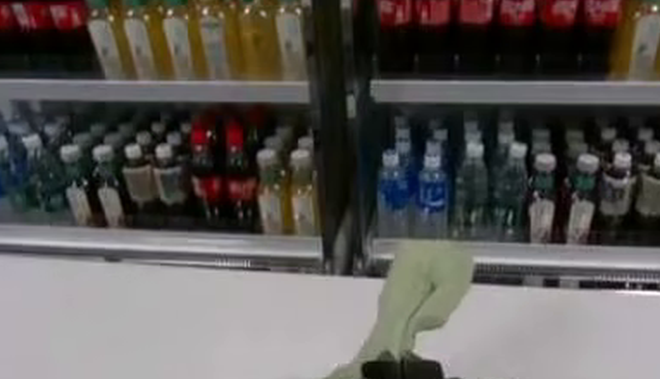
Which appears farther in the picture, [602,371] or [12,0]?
[12,0]

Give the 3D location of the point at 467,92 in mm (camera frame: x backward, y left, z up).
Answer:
(-1031, -250, 174)

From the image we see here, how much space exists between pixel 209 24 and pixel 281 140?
27.0 cm

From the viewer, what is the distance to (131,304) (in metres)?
0.408

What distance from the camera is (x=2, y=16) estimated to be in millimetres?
1183

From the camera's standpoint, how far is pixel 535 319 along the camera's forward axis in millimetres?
357

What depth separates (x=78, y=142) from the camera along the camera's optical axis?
1330 mm

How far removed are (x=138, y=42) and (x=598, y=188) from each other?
925 millimetres

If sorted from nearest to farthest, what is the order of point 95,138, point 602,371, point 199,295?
1. point 602,371
2. point 199,295
3. point 95,138

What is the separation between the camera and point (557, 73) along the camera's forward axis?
1018 mm

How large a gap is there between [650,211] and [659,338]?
2.721 ft

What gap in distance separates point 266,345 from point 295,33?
0.818 meters

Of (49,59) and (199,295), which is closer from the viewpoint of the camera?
(199,295)

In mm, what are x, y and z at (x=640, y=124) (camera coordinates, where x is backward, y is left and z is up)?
(-1163, -656, 137)

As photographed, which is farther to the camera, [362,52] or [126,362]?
[362,52]

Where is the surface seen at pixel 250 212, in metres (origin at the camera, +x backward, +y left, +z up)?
(-1.250, 0.166, -0.053)

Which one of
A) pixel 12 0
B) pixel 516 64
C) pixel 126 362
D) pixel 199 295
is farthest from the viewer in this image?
pixel 12 0

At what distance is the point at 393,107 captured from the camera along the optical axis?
51.34 inches

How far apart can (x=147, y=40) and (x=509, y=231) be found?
2.615 ft

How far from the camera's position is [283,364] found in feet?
1.123

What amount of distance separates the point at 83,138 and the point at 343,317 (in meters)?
1.119

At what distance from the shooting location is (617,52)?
39.15 inches

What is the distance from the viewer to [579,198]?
1.076m
